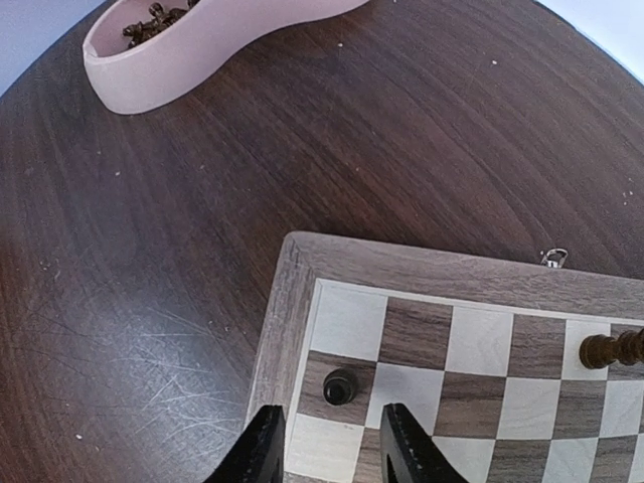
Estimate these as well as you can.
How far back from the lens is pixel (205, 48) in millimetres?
It's roughly 229 millimeters from the lens.

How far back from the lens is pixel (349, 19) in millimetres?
It's roughly 253 millimeters from the lens.

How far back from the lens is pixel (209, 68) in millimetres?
It's roughly 243 millimeters from the lens.

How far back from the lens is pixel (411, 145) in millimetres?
It's roughly 204 millimeters from the lens.

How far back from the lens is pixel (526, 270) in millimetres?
It's roughly 147 millimeters from the lens.

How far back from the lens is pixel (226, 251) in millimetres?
It's roughly 194 millimeters from the lens.

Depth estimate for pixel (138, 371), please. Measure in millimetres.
Somewhere near 175 millimeters.

